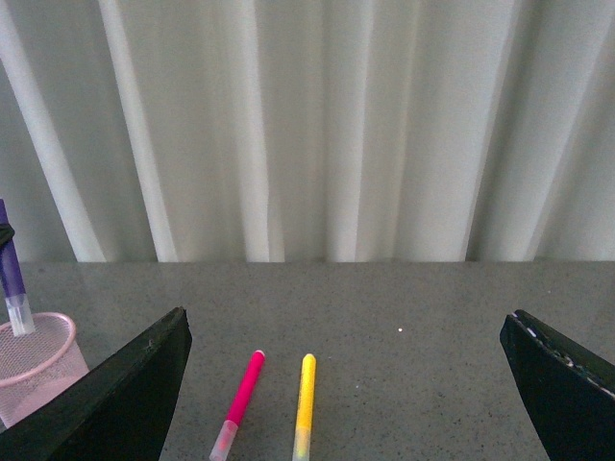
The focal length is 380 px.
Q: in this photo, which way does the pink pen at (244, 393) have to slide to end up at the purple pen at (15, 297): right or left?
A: left
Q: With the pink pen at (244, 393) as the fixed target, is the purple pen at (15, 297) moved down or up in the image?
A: down
